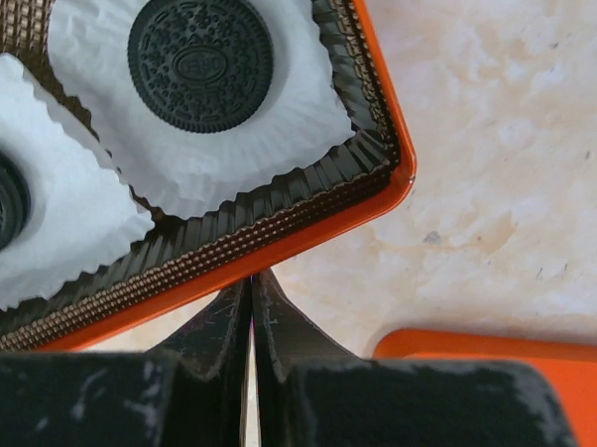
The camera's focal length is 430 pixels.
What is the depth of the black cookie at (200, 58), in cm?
13.6
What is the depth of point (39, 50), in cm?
14.3
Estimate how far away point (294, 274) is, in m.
0.187
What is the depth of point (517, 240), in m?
0.185
